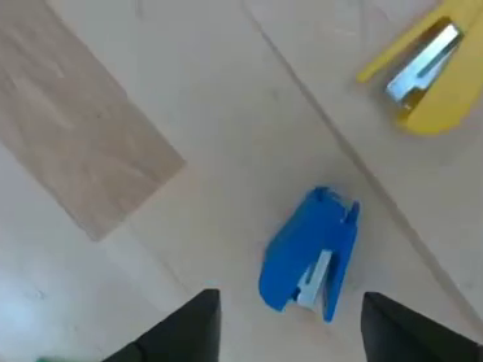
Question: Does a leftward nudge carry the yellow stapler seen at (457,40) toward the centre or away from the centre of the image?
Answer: toward the centre

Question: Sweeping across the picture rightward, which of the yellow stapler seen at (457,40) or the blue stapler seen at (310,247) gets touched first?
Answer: the blue stapler

